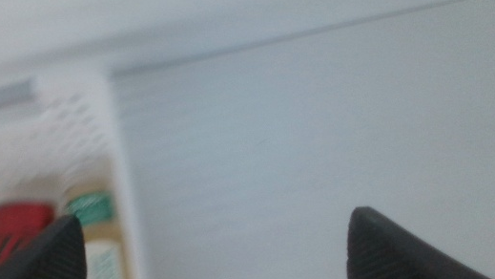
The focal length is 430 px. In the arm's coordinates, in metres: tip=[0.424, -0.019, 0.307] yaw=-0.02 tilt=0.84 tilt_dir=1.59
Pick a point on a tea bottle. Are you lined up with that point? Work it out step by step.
Tea bottle: pixel (101, 267)
Going straight down, the gripper lands: below the image
Error right in the image: about -0.100 m
Error up in the image: about 0.034 m
Image right, in the arm's axes = (cos(yaw), sin(yaw)) = (cos(-0.02), sin(-0.02)) = (1.000, -0.020)
Image up, in the arm's axes = (-sin(yaw), cos(yaw)) = (0.020, 1.000)
Move = error right * image right + error up * image up = -0.100 * (1.000, -0.020) + 0.034 * (0.020, 1.000) = (-0.099, 0.036) m
Goal = tip + move = (0.424, -0.019) + (-0.099, 0.036) = (0.325, 0.017) m
Length of the move = sqrt((-0.099)^2 + 0.036^2) = 0.105 m
Lined up (within 0.02 m)? 0.105 >= 0.02, so no
